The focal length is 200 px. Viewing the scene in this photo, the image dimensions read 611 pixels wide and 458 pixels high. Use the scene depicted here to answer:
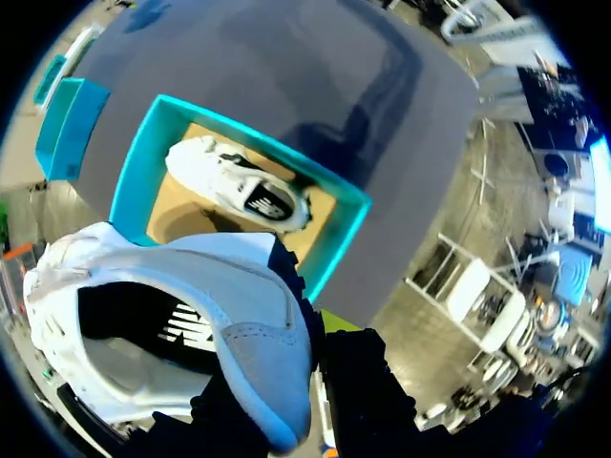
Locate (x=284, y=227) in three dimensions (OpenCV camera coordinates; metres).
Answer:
(-0.028, -0.009, 0.286)

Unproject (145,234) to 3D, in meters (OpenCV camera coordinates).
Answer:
(-0.371, 0.002, 0.366)

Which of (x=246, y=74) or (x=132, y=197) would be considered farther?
(x=246, y=74)

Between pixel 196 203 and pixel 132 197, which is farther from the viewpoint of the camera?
pixel 196 203

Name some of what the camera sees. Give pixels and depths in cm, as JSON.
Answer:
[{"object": "teal cardboard shoebox", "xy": [148, 176], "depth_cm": 29.2}]

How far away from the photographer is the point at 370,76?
343mm

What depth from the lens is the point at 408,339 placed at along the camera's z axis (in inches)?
58.48

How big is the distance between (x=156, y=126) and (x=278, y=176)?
25.2cm

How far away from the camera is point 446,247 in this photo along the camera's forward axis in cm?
130.7

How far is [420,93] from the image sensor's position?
1.166 feet

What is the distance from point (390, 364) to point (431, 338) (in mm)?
494

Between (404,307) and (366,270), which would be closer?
(366,270)

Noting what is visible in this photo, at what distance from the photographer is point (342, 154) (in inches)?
14.88

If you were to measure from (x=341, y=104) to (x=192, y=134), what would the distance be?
0.317m

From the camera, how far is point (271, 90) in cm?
33.8

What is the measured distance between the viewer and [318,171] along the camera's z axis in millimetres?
253

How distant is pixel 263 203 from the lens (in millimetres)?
335

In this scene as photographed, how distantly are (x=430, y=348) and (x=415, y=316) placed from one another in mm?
655
